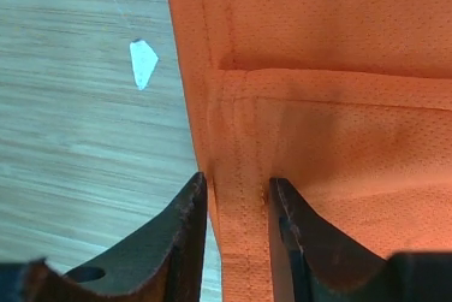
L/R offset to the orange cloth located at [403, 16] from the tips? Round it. In the left-right direction, the orange cloth is displaced from the claw by 4 cm to the right.
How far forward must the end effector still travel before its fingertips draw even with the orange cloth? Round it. Only counting the approach direction, the orange cloth is forward of the fingertip plane by 2 cm.
